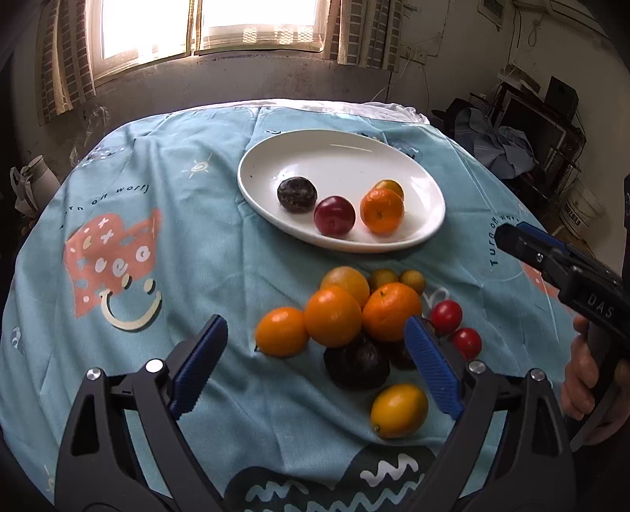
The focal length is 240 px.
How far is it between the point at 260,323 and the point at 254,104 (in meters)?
0.55

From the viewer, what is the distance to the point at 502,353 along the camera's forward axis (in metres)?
0.16

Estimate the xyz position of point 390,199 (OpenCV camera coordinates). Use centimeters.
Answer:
(7.3, -4.9, 22.2)

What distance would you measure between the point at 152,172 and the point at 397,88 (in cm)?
118.8

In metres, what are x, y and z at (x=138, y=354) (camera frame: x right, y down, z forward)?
(-0.135, 0.080, 0.136)

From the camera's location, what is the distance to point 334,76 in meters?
0.90

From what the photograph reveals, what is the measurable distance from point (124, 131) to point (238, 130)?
32.3 centimetres

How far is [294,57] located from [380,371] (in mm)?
1107

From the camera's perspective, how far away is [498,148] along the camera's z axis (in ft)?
2.59

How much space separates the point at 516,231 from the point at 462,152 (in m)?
0.47

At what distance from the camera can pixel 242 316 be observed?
0.18 metres

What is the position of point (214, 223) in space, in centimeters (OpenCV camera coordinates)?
(-10.5, -2.8, 23.4)

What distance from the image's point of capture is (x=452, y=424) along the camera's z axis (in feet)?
0.42

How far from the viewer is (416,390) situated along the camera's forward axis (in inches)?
4.95

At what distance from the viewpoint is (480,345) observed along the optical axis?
6.18 inches

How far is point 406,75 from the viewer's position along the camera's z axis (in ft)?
3.05

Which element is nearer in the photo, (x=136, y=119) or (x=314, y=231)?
(x=314, y=231)

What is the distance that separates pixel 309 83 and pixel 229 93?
355 mm

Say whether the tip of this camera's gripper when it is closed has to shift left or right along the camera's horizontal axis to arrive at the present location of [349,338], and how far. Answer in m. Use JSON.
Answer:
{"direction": "right", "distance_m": 0.022}

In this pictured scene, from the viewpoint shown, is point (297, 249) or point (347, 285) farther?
point (297, 249)

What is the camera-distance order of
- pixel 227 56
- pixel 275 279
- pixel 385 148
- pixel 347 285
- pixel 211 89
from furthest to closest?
pixel 211 89 > pixel 227 56 > pixel 385 148 > pixel 275 279 > pixel 347 285

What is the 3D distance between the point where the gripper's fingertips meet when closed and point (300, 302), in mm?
62

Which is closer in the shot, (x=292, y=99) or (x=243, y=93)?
(x=243, y=93)

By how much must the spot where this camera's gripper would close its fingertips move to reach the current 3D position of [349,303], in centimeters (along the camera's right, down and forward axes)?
(2.1, -0.2, 1.5)

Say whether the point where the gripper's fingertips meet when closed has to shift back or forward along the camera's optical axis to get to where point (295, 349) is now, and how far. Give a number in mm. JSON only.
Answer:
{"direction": "forward", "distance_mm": 22}

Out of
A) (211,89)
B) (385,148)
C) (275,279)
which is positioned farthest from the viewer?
(211,89)

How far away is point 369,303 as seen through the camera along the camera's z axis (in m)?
0.17
